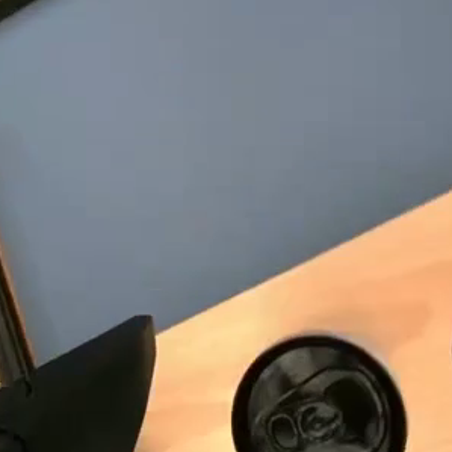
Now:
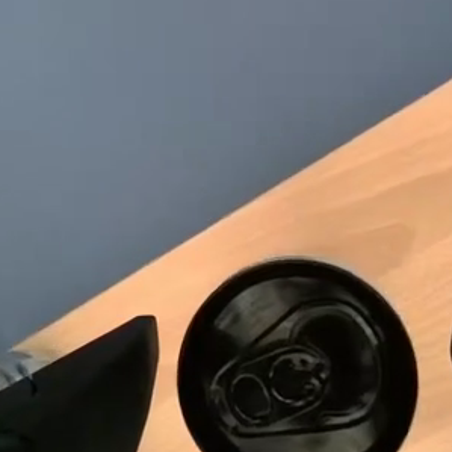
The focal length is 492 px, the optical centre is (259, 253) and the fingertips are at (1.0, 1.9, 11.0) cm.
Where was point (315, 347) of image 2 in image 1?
[334, 401]
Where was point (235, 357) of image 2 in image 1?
[275, 401]
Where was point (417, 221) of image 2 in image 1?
[433, 299]
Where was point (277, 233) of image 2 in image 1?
[309, 300]
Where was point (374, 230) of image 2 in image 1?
[394, 304]
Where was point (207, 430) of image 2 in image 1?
out of view
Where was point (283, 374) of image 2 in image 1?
[309, 418]
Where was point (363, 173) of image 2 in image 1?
[389, 253]
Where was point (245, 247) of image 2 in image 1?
[281, 309]
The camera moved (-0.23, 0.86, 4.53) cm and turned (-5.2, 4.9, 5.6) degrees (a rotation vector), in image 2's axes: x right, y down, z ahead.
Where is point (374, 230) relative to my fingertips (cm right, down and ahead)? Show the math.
Match in image 1: (394, 304)
Lens distortion: small, but the parallax is too slight for a reliable depth
Depth ≈ 26.4 cm
Right of the camera = (x − centre x) × depth / focal length = (374 − 259) × 26.4 / 492 = 6.2 cm
Down from the camera = (y − centre y) × depth / focal length = (230 − 253) × 26.4 / 492 = -1.2 cm
From the fingertips = (right, down, depth) − fingertips = (6.2, -1.2, 26.4) − (1.0, 1.9, 11.0) = (5.2, -3.1, 15.4) cm
Between the fingers? no
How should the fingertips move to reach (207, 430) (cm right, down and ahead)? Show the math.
Match in image 1: out of view, so can't triangulate
Depth ≈ 12.1 cm
Right of the camera = (x − centre x) × depth / focal length = (207 − 259) × 12.1 / 492 = -1.3 cm
Down from the camera = (y − centre y) × depth / focal length = (430 − 253) × 12.1 / 492 = 4.4 cm
From the fingertips = (right, down, depth) − fingertips = (-1.3, 4.4, 12.1) − (1.0, 1.9, 11.0) = (-2.3, 2.5, 1.1) cm
Between the fingers? no
